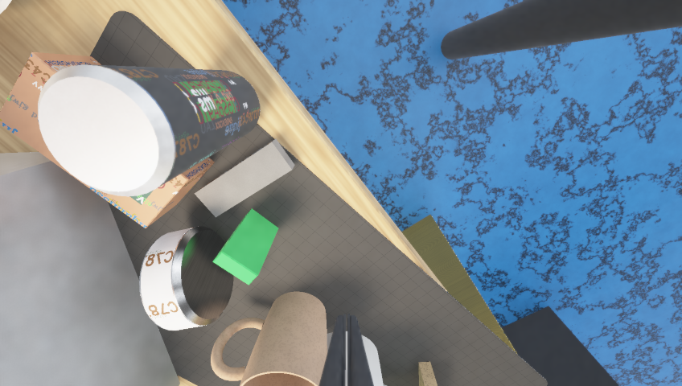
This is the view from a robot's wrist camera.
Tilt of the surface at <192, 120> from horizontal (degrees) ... 90
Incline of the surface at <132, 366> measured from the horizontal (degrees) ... 90
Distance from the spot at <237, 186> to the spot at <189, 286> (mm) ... 88
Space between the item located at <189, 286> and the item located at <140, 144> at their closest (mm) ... 78
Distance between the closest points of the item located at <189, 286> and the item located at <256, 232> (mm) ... 27
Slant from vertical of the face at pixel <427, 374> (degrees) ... 0
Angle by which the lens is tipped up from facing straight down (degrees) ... 23
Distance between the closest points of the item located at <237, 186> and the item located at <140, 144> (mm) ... 16
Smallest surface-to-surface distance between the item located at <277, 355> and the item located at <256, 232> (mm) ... 69
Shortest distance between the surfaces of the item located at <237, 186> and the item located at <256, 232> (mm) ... 13
